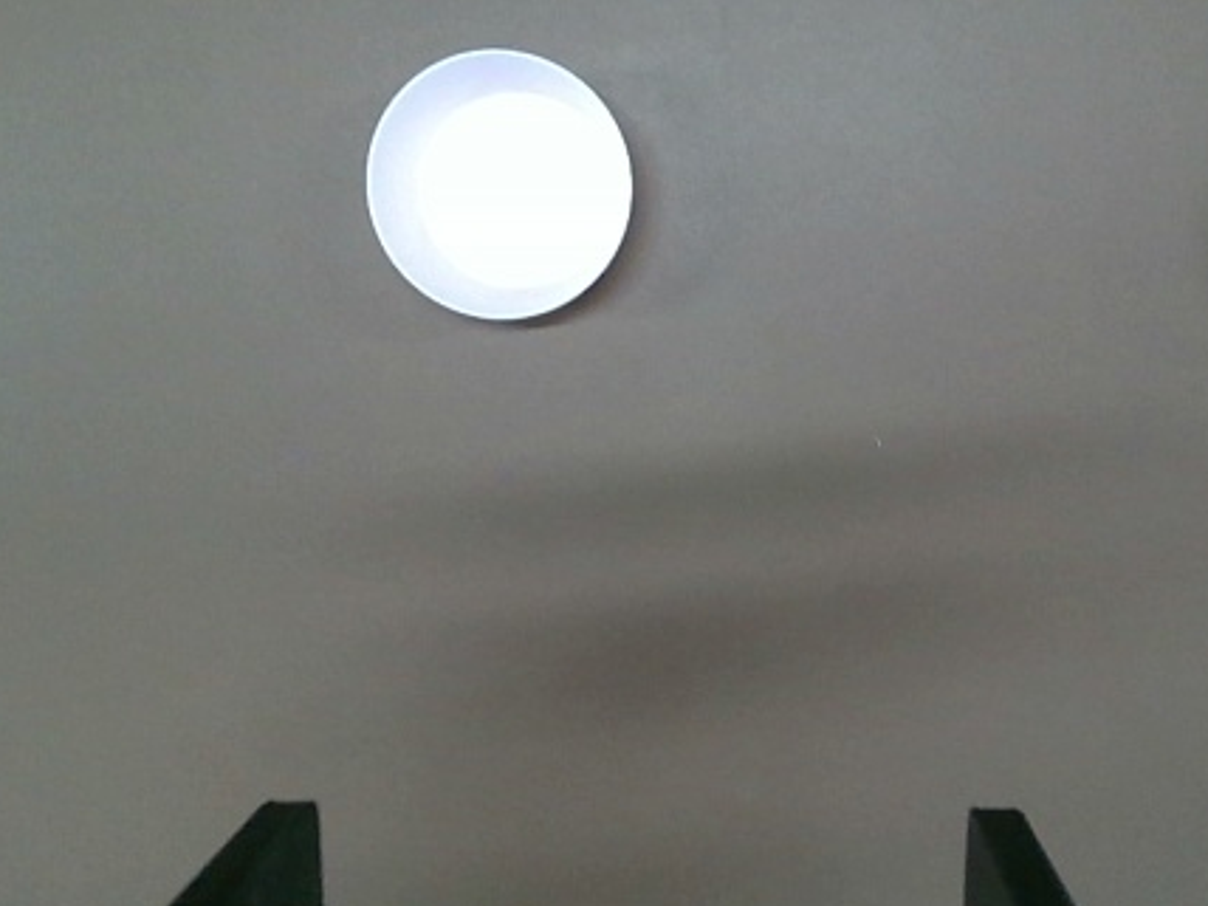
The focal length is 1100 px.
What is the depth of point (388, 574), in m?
0.568
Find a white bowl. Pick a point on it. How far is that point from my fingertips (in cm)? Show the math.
Where the fingertips would meet: at (648, 829), depth ~ 16.4 cm
White bowl: at (498, 156), depth ~ 53.2 cm
Ahead = object depth - fingertip depth = 53.2 - 16.4 = 36.8 cm
Right of the fingertips ~ -9.6 cm
Down from the fingertips ~ -18.8 cm
Straight-line distance = sqrt(ahead**2 + right**2 + down**2) = sqrt(36.8**2 + (-9.6)**2 + (-18.8)**2) = 42.4 cm
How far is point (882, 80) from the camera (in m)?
0.526
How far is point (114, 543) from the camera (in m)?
0.566
